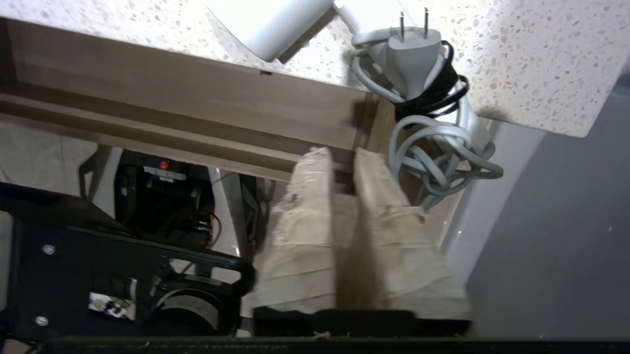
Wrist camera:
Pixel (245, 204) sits 106.6 centimetres from the camera.
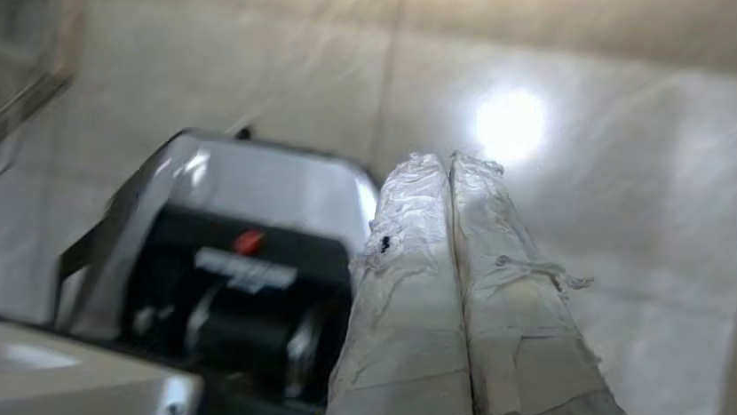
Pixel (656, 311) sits 84.0 centimetres from the camera.
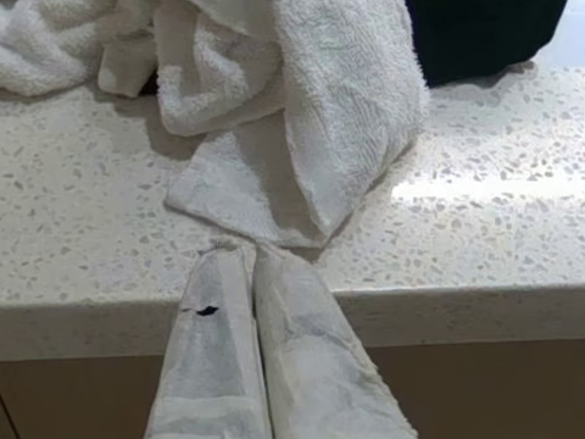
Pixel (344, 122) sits 31.7 centimetres from the camera.
